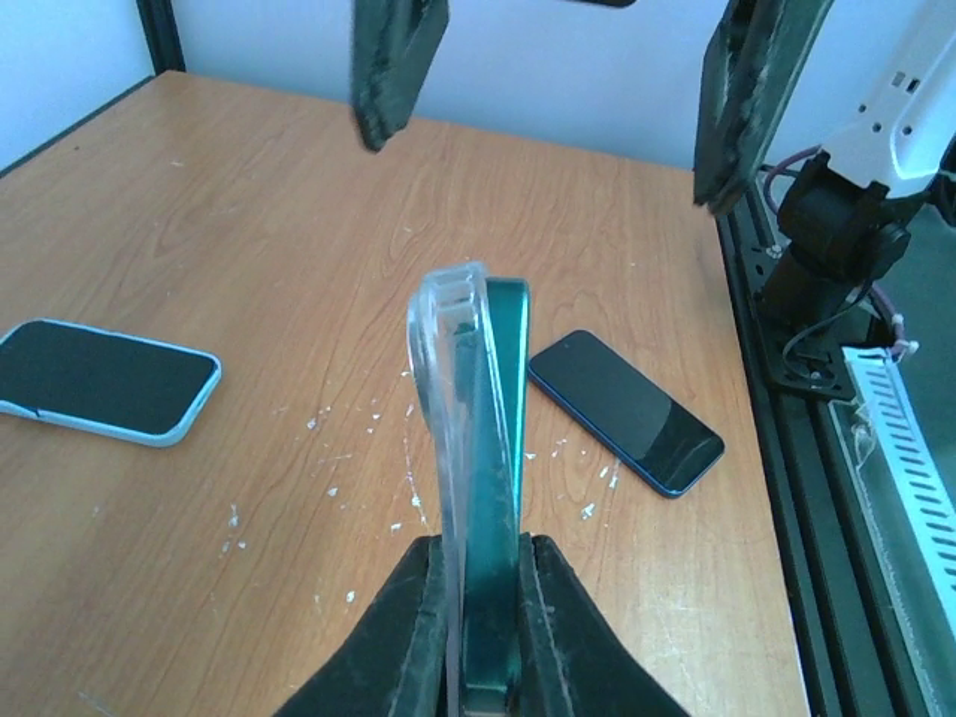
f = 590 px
Question: The length of the phone at (655, 436) is what?
Answer: Approx. 5.8 inches

Question: Work out how far the phone at (655, 436) is from the camera's viewpoint.
Answer: Approx. 16.4 inches

Question: distance from camera to the light-blue case?
Answer: Approx. 14.4 inches

